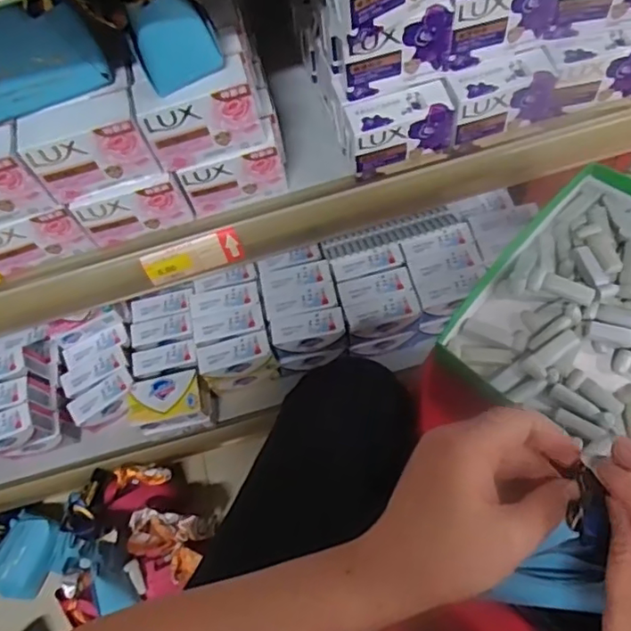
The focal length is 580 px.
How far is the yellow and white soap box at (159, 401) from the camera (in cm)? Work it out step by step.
Edges: (127, 408), (200, 390)
Real span ≈ 10.4 cm
Apparent span = √((200 − 127)² + (408 − 390)²) = 75 px
Depth = focal length × real span ÷ apparent span = 580 × 10.4 ÷ 75 = 80.4 cm
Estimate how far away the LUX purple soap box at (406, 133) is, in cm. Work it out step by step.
Edges: (346, 145), (455, 113)
Real span ≈ 10.1 cm
Apparent span = √((455 − 346)² + (145 − 113)²) = 114 px
Depth = focal length × real span ÷ apparent span = 580 × 10.1 ÷ 114 = 51.4 cm
